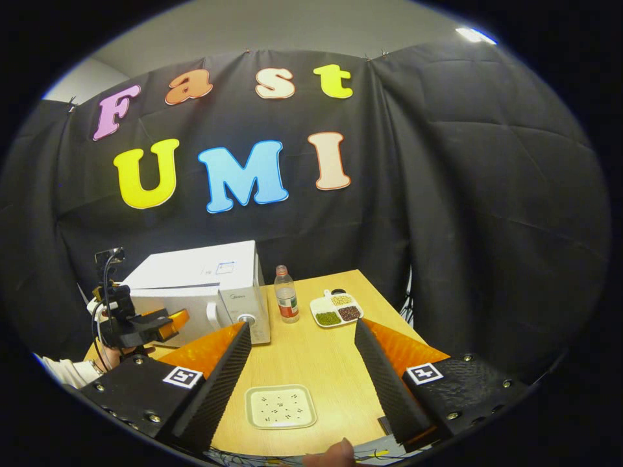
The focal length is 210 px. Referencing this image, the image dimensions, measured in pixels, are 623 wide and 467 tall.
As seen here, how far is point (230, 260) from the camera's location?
538mm

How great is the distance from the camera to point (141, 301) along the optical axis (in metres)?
0.362

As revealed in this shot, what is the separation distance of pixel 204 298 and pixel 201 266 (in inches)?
5.55

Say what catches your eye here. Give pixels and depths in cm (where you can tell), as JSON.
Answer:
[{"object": "bottle", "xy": [286, 302], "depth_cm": 55.3}, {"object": "wooden table", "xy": [312, 357], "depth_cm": 44.8}, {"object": "microwave oven", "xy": [202, 292], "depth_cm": 39.9}, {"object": "small square plate", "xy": [281, 407]}]

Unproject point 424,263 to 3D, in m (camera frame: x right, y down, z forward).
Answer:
(0.484, 0.143, 0.789)

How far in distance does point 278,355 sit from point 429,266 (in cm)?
69.6

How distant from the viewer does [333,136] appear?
2.669 feet

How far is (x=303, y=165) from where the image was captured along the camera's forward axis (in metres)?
0.814

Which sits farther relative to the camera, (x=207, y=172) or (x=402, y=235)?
(x=402, y=235)

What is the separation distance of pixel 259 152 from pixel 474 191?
859 mm

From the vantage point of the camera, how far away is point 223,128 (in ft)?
2.240

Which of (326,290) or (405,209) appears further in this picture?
(405,209)

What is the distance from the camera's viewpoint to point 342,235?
938mm

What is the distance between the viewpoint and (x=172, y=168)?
66.1 centimetres

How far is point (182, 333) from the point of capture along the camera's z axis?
412 mm

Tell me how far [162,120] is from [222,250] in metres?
0.702

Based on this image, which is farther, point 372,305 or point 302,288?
point 302,288

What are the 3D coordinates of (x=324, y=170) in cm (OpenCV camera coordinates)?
(5.6, -30.3, 84.0)
